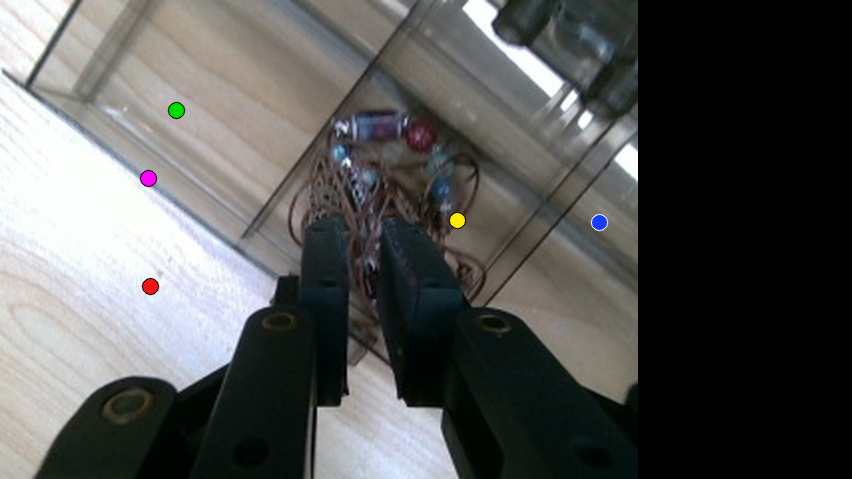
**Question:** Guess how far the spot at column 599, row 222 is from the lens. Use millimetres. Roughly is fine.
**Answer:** Approximately 148 millimeters.

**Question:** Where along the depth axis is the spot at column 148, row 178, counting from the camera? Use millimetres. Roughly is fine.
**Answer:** Approximately 154 millimeters.

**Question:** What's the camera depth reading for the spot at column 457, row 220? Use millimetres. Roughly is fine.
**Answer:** Approximately 150 millimeters.

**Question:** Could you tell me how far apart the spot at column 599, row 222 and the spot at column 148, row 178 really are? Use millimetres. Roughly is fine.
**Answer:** Approximately 158 millimeters.

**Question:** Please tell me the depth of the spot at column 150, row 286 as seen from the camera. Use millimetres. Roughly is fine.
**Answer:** Approximately 158 millimeters.

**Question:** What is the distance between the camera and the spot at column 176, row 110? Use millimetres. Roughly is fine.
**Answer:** Approximately 151 millimeters.

